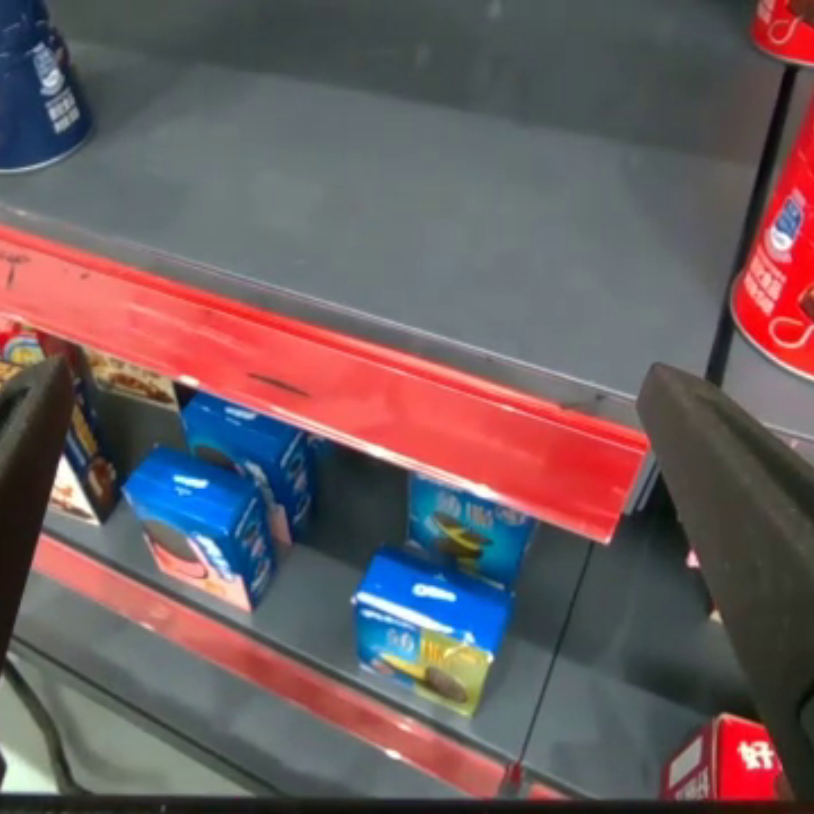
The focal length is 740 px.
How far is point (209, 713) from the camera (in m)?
0.744
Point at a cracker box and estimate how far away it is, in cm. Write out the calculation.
Pixel: (200, 507)
Opposite edges: (126, 490), (272, 557)
Size in the image = sqrt((272 - 126)^2 + (557 - 490)^2) = 161 px
True size ≈ 13.4 cm
Distance = focal length * true size / size in the image = 740 * 13.4 / 161 = 61.6 cm
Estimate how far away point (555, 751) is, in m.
0.551
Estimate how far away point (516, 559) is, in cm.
58.8
